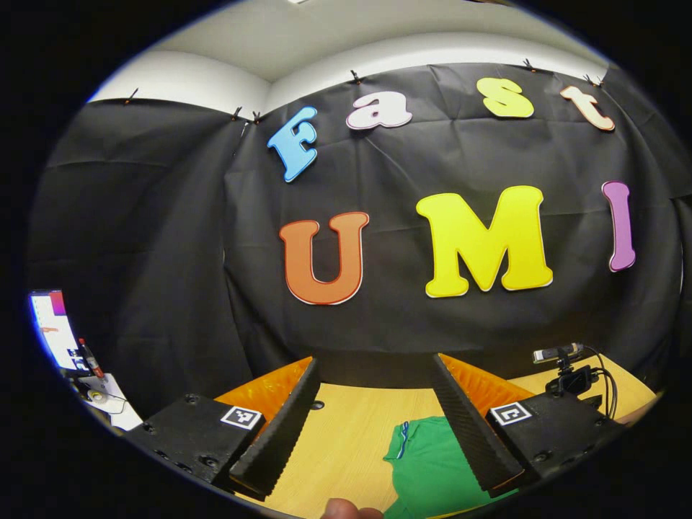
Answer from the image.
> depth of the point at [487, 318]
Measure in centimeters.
The camera is 47.6 cm from the point at [487, 318].
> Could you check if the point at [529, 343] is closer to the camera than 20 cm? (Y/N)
N.
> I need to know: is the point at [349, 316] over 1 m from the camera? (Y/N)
N.
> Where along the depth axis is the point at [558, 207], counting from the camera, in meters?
Estimated at 0.397 m.
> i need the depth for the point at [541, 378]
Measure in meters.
0.387 m.
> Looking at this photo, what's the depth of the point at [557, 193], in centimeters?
39.7 cm from the camera.
